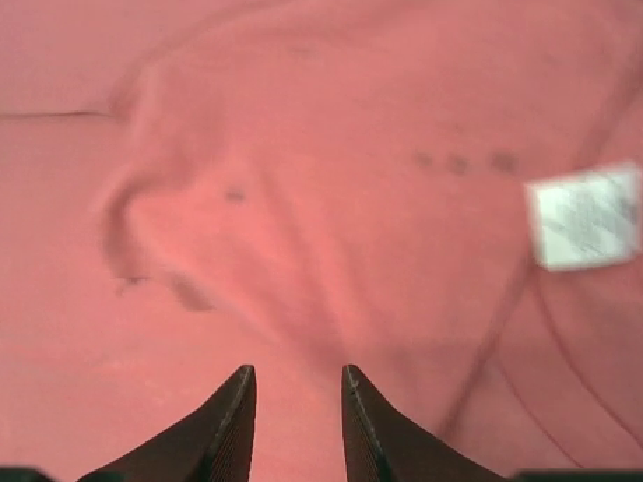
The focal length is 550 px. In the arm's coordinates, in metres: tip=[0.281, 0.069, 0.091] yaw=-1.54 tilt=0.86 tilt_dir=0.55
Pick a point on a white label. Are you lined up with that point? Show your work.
White label: at (586, 213)
Where the gripper would land if it went straight down: (396, 330)
Gap right in the picture ≈ 0.064 m
Gap up in the picture ≈ 0.044 m
Picture right, in the arm's axes = (cos(yaw), sin(yaw)) = (cos(-1.54), sin(-1.54)) = (0.031, -1.000)
Picture up, in the arm's axes = (-sin(yaw), cos(yaw)) = (1.000, 0.031)
Move = gap right × picture right + gap up × picture up = 0.064 × (0.031, -1.000) + 0.044 × (1.000, 0.031) = (0.046, -0.063) m
New position = tip + move = (0.281, 0.069) + (0.046, -0.063) = (0.327, 0.006) m
Length of the move = √(0.046² + (-0.063)²) = 0.078 m
Lined up (within 0.02 m)? 0.078 ≥ 0.02, so no
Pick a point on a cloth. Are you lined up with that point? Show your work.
Cloth: at (141, 180)
Where the gripper would land if it went straight down: (396, 330)
Gap right in the picture ≈ -0.131 m
Gap up in the picture ≈ 0.062 m
Picture right, in the arm's axes = (cos(yaw), sin(yaw)) = (cos(-1.54), sin(-1.54)) = (0.031, -1.000)
Picture up, in the arm's axes = (-sin(yaw), cos(yaw)) = (1.000, 0.031)
Move = gap right × picture right + gap up × picture up = -0.131 × (0.031, -1.000) + 0.062 × (1.000, 0.031) = (0.058, 0.133) m
New position = tip + move = (0.281, 0.069) + (0.058, 0.133) = (0.339, 0.202) m
Length of the move = √(0.058² + 0.133²) = 0.145 m
Lined up (within 0.02 m)? 0.145 ≥ 0.02, so no
